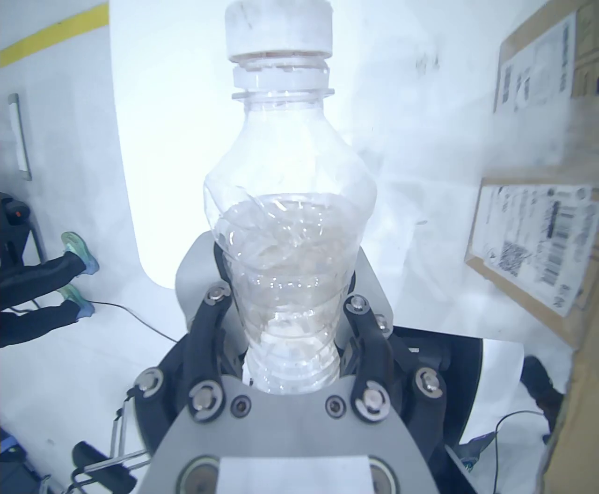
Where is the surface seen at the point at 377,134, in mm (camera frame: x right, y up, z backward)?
(97, 130, -249)

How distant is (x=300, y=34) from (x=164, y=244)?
376mm

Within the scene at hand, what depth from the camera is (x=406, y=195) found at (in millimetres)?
261

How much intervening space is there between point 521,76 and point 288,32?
0.783 ft

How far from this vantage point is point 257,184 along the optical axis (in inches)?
2.94

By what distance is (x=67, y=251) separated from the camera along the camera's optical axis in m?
1.184

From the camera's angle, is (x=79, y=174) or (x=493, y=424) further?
(x=79, y=174)

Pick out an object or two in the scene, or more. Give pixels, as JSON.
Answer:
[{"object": "clear plastic bottle", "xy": [290, 210]}]

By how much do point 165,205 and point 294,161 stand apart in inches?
13.27

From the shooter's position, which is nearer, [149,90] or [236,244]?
[236,244]

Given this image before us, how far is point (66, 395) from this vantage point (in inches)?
71.05

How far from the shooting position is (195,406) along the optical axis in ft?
0.186

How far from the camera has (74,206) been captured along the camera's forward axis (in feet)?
3.899

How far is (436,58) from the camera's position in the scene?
8.41 inches

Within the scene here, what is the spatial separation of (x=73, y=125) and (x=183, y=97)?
50.73 inches

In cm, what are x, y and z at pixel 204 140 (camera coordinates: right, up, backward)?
(-11.7, 14.7, -29.8)

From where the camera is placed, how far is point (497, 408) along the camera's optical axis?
1.957 ft

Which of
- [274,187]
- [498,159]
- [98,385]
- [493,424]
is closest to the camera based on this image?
[274,187]
